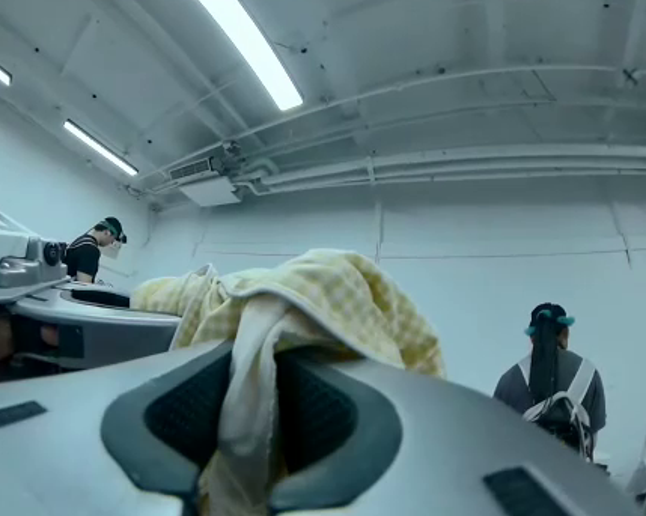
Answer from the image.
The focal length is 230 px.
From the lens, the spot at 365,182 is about 2.06 m away.
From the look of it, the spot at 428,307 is 1.85 m from the camera.
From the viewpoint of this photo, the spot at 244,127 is 2.20 m away.
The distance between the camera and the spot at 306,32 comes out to 1.40 m.
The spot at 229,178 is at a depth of 2.41 m.
